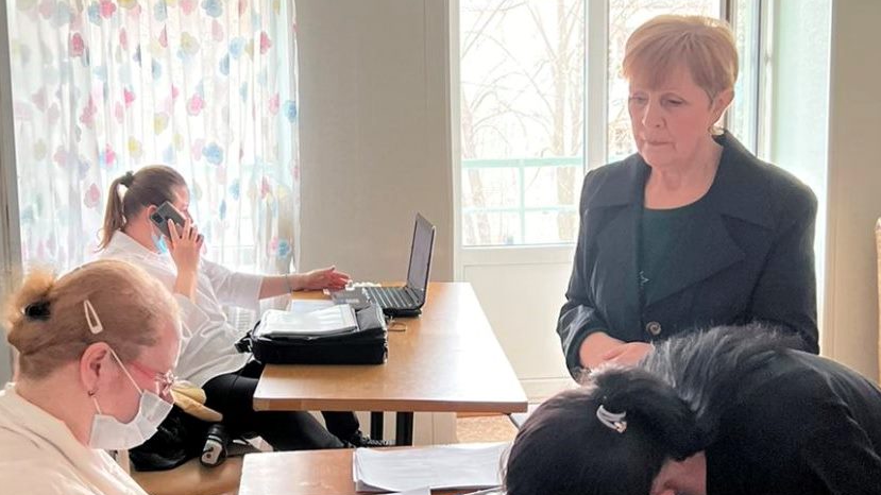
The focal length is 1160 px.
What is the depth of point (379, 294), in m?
3.275
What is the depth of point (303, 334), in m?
2.615
